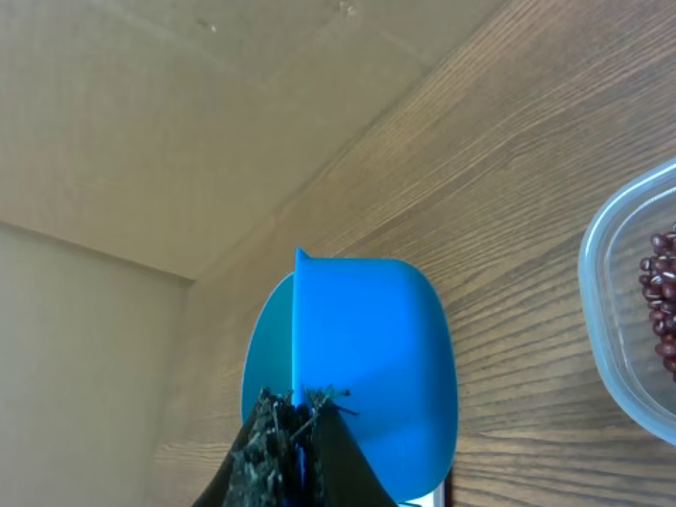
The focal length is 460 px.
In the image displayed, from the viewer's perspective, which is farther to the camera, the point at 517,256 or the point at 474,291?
the point at 474,291

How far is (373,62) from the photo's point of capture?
50.2 centimetres

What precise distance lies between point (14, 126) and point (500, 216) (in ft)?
2.12

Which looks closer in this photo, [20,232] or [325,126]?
[325,126]

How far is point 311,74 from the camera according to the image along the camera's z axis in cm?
51.8

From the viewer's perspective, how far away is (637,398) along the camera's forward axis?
189 mm

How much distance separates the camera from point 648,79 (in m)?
0.30

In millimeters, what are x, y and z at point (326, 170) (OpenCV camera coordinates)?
(-17, -117, 645)

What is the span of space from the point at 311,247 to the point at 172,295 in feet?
1.84

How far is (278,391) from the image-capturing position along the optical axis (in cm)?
42.7

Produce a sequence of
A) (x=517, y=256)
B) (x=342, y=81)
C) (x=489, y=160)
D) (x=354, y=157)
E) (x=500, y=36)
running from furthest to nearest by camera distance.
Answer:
(x=354, y=157)
(x=342, y=81)
(x=500, y=36)
(x=489, y=160)
(x=517, y=256)

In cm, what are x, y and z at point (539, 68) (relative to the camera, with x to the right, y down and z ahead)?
(16.0, -14.7, 37.3)

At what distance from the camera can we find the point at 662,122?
11.09 inches

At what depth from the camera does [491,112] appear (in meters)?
0.41

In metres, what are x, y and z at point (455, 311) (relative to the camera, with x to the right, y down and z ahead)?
(0.093, 0.046, 0.372)

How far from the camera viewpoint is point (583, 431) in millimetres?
266

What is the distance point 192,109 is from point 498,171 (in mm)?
389

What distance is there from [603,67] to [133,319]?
950 millimetres

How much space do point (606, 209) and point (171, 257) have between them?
87.2 cm

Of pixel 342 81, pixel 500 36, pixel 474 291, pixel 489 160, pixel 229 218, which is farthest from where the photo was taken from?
pixel 229 218

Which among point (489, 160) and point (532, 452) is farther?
point (489, 160)

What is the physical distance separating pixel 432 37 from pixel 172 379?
84.8 cm

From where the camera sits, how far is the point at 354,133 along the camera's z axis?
598 mm
